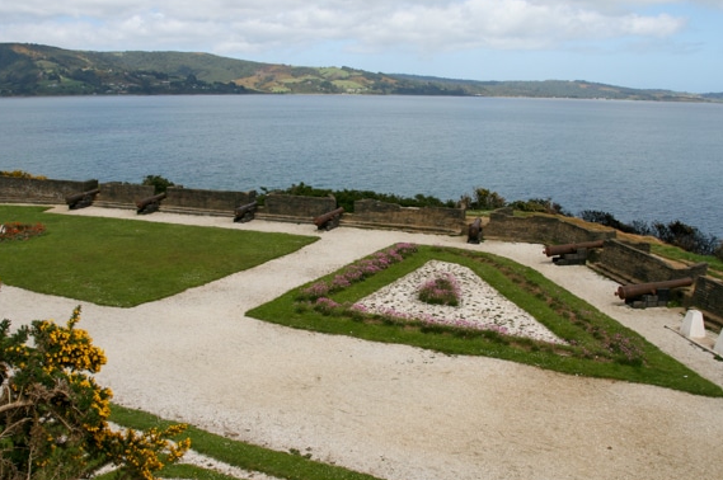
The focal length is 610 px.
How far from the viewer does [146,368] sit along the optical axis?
13028mm

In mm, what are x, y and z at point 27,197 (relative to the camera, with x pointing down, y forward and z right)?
(-2304, 32703, -18113)

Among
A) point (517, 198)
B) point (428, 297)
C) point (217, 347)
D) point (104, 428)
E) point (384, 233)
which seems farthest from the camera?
point (517, 198)

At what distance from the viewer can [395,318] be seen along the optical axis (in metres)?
16.1

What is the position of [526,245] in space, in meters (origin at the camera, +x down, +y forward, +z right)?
(0.25, 25.63, 6.88)

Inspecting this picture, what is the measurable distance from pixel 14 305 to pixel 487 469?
44.9ft

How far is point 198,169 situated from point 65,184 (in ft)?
119

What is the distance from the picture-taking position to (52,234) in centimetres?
2507

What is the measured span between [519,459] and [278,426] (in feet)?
13.5

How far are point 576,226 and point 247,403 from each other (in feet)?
55.5

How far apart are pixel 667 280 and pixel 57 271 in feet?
63.9

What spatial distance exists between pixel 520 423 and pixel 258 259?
13.2 metres

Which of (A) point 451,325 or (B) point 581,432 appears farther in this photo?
(A) point 451,325

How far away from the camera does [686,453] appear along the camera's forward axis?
10196 millimetres

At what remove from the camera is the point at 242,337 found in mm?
14978

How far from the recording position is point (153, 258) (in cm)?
2189

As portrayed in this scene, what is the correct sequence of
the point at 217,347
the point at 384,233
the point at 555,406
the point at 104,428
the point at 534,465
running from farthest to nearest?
1. the point at 384,233
2. the point at 217,347
3. the point at 555,406
4. the point at 534,465
5. the point at 104,428

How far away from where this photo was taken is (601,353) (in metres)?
14.3

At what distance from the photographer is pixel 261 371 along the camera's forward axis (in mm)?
13040

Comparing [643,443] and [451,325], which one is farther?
[451,325]

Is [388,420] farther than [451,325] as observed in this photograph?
No

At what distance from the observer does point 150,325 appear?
51.0 ft

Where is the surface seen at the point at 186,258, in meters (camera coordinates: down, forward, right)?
(0.67, 22.01, -6.38)
